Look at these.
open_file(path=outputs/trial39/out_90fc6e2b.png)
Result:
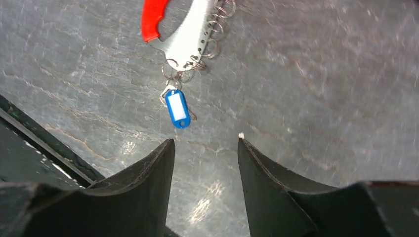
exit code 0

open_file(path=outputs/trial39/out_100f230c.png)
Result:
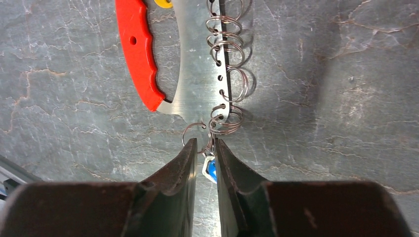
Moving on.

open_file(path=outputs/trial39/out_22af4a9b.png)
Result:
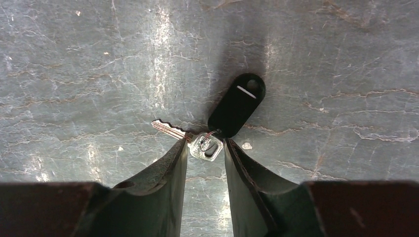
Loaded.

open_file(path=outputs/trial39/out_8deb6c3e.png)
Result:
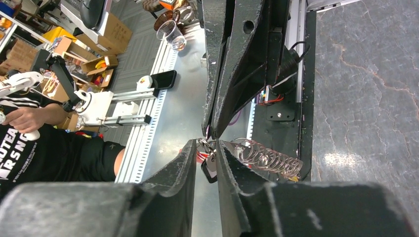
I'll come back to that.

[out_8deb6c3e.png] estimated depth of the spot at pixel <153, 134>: 73.8 centimetres.
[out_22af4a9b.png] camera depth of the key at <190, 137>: 15.4 centimetres.
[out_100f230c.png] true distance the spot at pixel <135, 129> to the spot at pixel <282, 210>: 19.3 centimetres.
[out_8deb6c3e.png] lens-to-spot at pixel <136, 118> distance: 77.9 centimetres.
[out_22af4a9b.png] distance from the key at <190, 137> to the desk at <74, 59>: 9.3 centimetres.
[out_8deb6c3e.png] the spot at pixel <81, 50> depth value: 280.1 centimetres.
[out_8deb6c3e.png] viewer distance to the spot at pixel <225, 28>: 15.4 centimetres.
